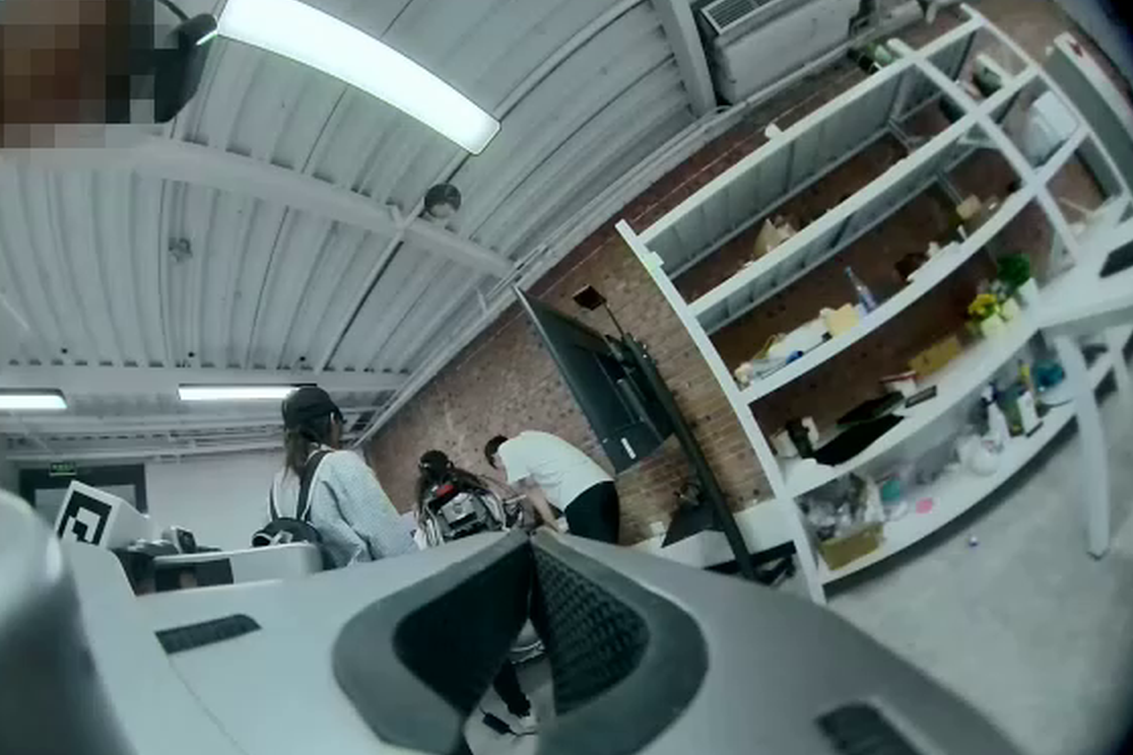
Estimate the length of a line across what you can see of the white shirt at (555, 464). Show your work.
Real size ≈ 29.8 cm
Edge pixels: (542, 489), (567, 443)
Apparent size = √((567 - 542)² + (489 - 443)²) = 52 px
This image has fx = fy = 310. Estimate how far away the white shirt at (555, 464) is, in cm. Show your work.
Depth = focal length · real size / apparent size = 310 · 29.8 / 52 = 177.7 cm
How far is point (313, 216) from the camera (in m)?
1.490
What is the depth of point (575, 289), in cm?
228.2
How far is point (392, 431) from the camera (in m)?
3.864
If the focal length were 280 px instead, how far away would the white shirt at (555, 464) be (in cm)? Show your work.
Depth = focal length · real size / apparent size = 280 · 29.8 / 52 = 160.5 cm
